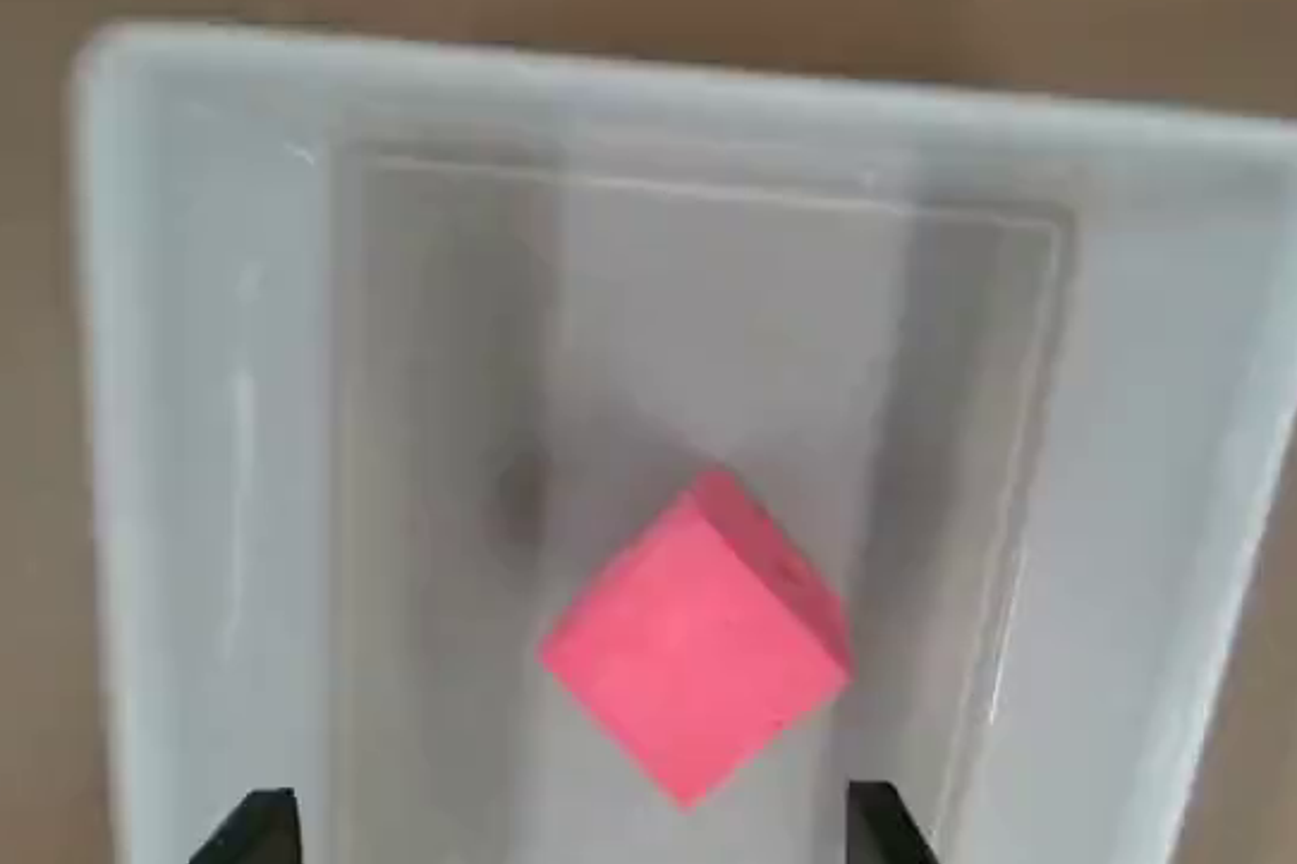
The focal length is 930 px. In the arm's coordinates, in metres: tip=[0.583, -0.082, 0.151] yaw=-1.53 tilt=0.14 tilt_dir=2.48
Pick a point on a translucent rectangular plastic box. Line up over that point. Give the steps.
Translucent rectangular plastic box: at (434, 307)
Going straight down, the gripper lands at: (626, 622)
Gap right in the image ≈ -0.064 m
Gap up in the image ≈ 0.073 m
Image right, in the arm's axes = (cos(yaw), sin(yaw)) = (cos(-1.53), sin(-1.53)) = (0.041, -0.999)
Image up, in the arm's axes = (-sin(yaw), cos(yaw)) = (0.999, 0.041)
Move = gap right × image right + gap up × image up = -0.064 × (0.041, -0.999) + 0.073 × (0.999, 0.041) = (0.070, 0.067) m
New position = tip + move = (0.583, -0.082) + (0.070, 0.067) = (0.653, -0.015) m
Distance to move = √(0.070² + 0.067²) = 0.097 m
Lined up before moving (within 0.02 m)? 0.097 ≥ 0.02, so no
